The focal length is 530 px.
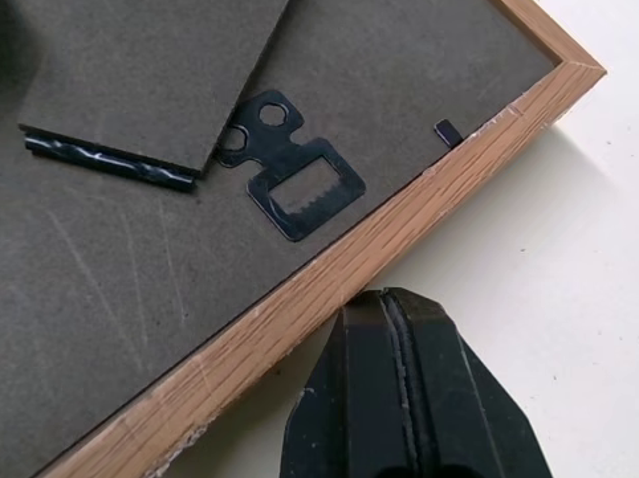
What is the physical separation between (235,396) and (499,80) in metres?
0.096

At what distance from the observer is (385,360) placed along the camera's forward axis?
0.229 ft

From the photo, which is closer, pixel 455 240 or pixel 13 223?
pixel 13 223

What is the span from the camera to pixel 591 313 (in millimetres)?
126

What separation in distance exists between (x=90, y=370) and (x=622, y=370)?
11.4 centimetres

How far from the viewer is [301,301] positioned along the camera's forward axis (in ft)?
0.298

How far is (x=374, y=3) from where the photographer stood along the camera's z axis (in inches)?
5.10

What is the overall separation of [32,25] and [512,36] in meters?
0.111

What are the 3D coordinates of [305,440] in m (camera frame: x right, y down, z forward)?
(-0.002, 0.025, 0.063)

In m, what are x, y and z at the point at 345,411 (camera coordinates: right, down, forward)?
(0.003, 0.021, 0.063)

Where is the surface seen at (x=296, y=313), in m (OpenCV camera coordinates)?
(-0.004, 0.013, 0.090)

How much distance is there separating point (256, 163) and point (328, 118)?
0.78 inches

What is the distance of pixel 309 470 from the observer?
60 millimetres

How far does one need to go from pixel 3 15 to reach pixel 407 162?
8.7cm

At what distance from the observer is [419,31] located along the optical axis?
5.07 inches

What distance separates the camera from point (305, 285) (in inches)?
3.64

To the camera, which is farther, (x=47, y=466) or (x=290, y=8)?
(x=290, y=8)

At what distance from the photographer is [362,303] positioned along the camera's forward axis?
8.7 cm

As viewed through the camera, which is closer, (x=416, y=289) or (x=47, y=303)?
(x=47, y=303)

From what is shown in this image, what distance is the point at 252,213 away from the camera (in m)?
0.099

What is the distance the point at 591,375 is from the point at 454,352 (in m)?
0.068
